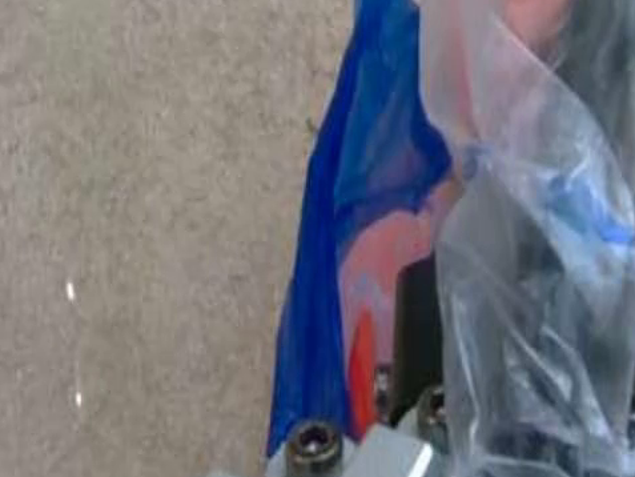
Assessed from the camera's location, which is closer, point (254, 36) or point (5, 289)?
point (5, 289)

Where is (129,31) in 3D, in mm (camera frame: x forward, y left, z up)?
(394, 104, 88)

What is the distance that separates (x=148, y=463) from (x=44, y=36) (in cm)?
18.1

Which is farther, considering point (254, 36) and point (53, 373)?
point (254, 36)

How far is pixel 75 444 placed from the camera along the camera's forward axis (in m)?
0.346

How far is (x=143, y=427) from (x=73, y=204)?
9.5cm

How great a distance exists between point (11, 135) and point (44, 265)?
55 millimetres

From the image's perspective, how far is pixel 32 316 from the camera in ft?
1.159

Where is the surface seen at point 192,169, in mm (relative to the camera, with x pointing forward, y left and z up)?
(386, 68, 29)

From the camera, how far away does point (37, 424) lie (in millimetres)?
345

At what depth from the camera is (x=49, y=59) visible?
0.380 m

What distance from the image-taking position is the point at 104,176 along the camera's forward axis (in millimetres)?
374

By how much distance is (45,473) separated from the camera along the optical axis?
34.1 centimetres

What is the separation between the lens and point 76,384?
1.154ft

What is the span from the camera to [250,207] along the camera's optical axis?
39.0cm

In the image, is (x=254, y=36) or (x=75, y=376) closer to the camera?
(x=75, y=376)

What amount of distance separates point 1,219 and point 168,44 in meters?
0.113

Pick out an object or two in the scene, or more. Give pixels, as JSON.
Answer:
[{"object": "liner", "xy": [535, 304]}]
